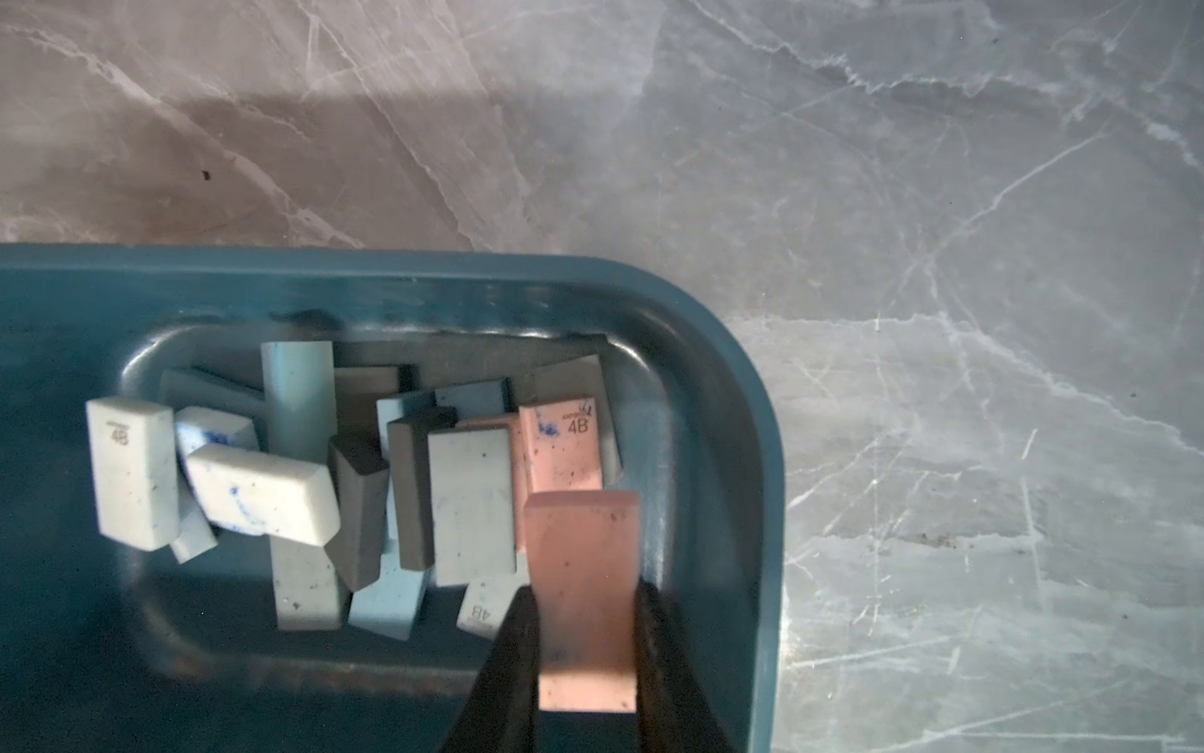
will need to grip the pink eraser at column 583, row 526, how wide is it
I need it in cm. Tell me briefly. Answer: I'd put it at 2.0cm.
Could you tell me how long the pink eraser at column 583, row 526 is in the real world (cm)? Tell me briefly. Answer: Roughly 4.6cm.
